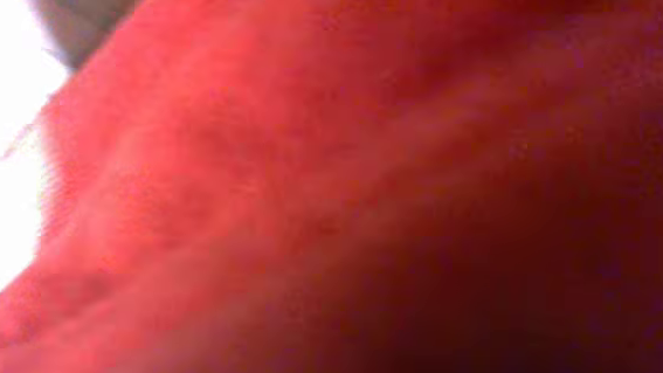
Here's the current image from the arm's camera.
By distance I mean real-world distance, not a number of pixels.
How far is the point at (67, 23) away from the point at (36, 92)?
12 mm
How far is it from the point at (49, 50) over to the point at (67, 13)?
6 mm
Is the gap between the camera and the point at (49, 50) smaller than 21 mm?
no
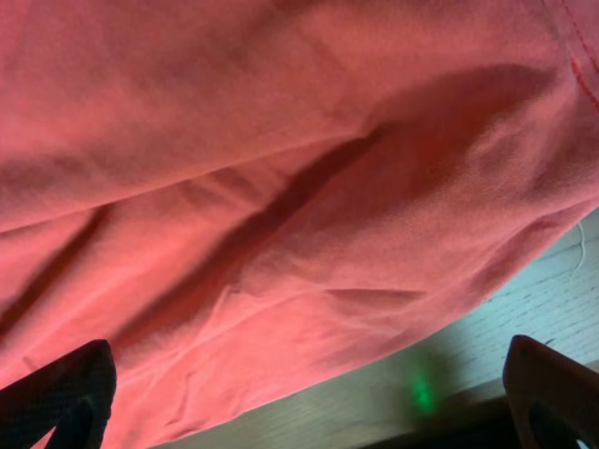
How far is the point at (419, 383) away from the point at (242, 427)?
144 mm
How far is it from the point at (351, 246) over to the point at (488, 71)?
84 mm
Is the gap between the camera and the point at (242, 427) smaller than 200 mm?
no
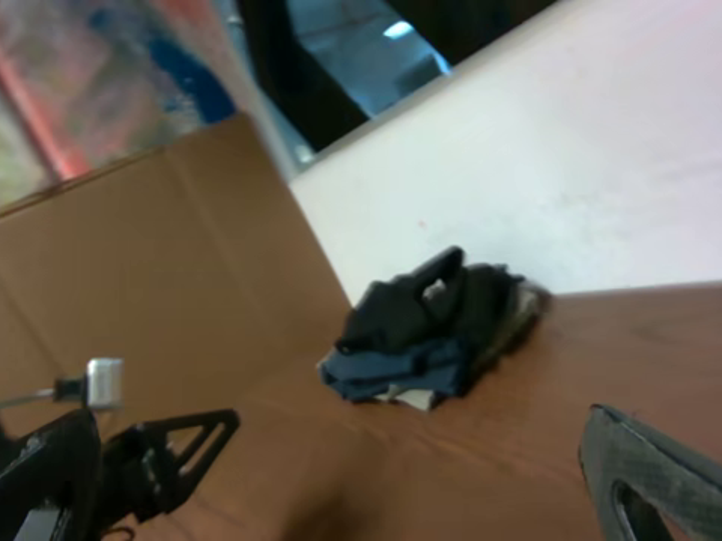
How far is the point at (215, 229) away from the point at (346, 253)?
296 mm
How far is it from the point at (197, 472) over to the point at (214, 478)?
404 mm
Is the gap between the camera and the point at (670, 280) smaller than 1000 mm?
yes
